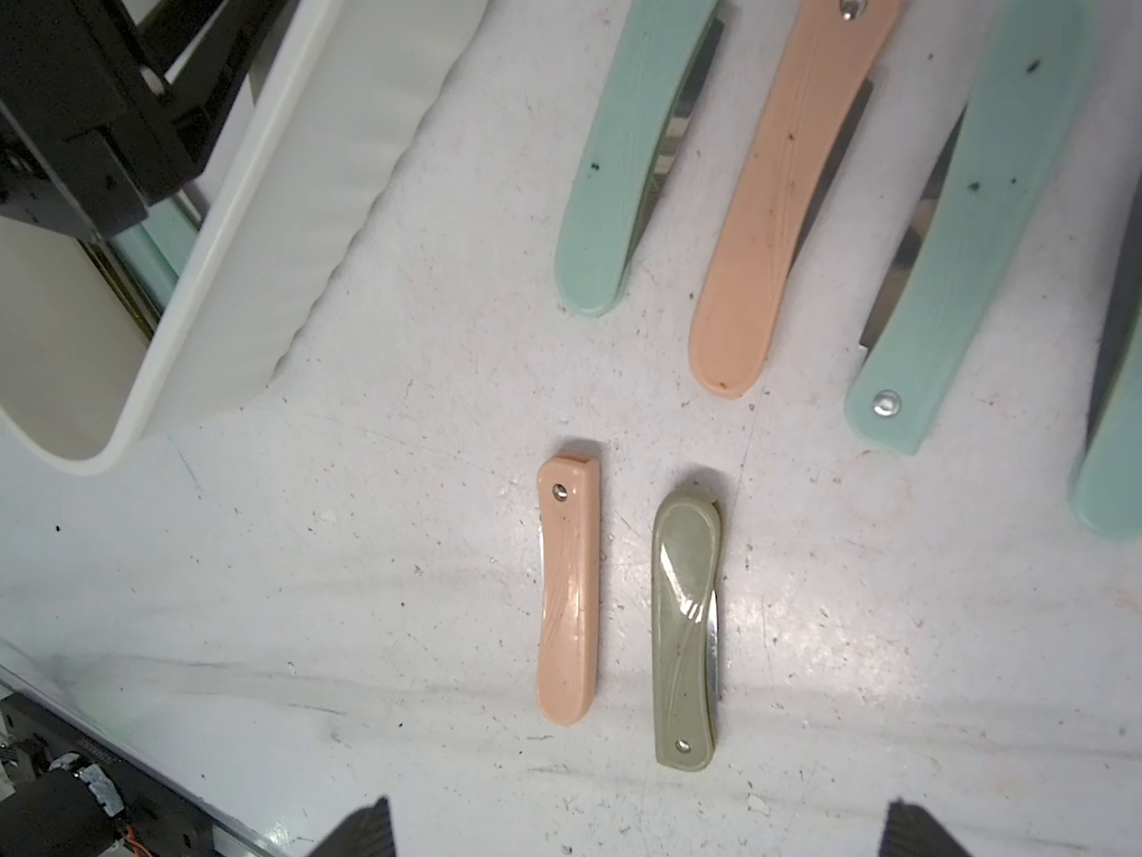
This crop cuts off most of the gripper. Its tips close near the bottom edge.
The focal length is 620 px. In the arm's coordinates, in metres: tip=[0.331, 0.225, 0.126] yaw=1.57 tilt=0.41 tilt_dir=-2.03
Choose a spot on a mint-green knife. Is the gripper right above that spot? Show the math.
Mint-green knife: pixel (668, 43)
Spot straight below the gripper: (765, 564)
Offset right in the image ≈ -0.030 m
Offset up in the image ≈ 0.131 m
Image right, in the arm's axes = (cos(yaw), sin(yaw)) = (cos(1.57), sin(1.57)) = (0.001, 1.000)
Image up, in the arm's axes = (-sin(yaw), cos(yaw)) = (-1.000, 0.001)
Move = offset right · image right + offset up · image up = -0.030 · (0.001, 1.000) + 0.131 · (-1.000, 0.001) = (-0.131, -0.030) m
Target = tip + move = (0.331, 0.225) + (-0.131, -0.030) = (0.200, 0.195) m
Length of the move = √((-0.131)² + (-0.030)²) = 0.134 m
Lined up (within 0.02 m)? 0.134 ≥ 0.02, so no
